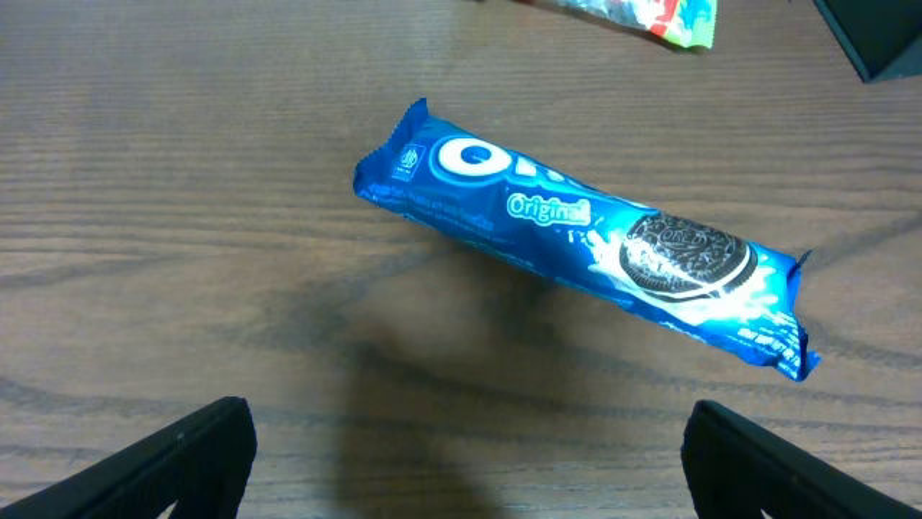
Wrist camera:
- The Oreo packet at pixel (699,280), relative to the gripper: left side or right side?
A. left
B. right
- B
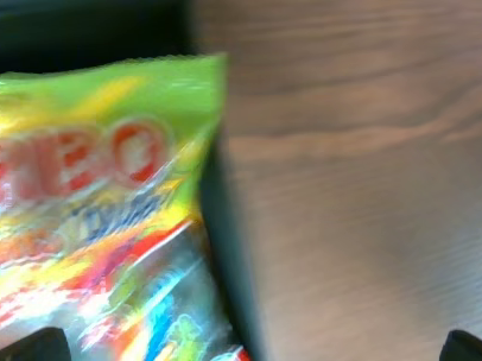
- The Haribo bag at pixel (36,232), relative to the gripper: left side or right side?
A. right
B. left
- B
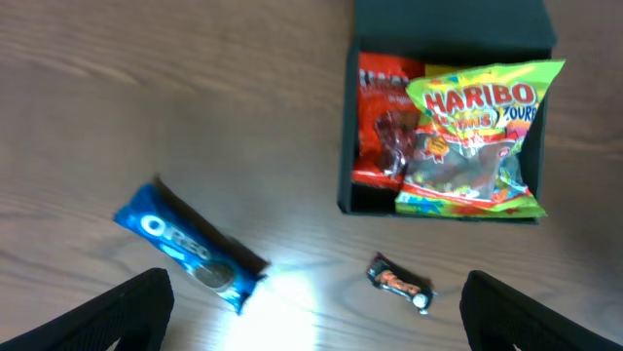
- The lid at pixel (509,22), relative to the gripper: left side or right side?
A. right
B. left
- A
